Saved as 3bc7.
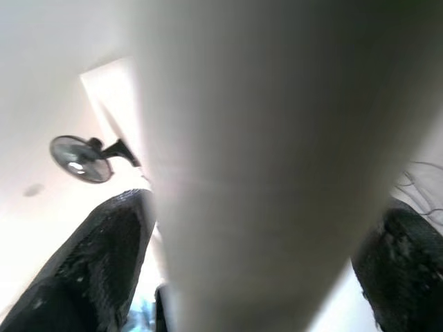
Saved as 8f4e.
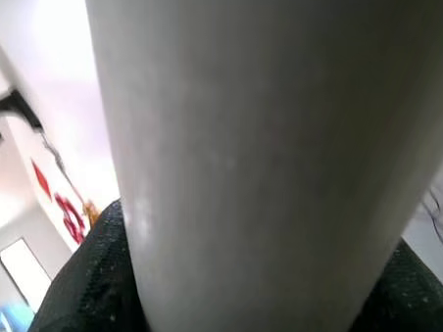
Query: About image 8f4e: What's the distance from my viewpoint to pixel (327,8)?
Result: 1.6 in
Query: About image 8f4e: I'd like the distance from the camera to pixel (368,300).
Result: 2.6 in
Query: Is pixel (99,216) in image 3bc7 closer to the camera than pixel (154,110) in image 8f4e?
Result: No
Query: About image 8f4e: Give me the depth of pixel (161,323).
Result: 2.4 in
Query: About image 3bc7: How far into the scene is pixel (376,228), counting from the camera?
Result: 3.0 in
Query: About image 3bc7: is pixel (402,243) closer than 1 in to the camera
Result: No
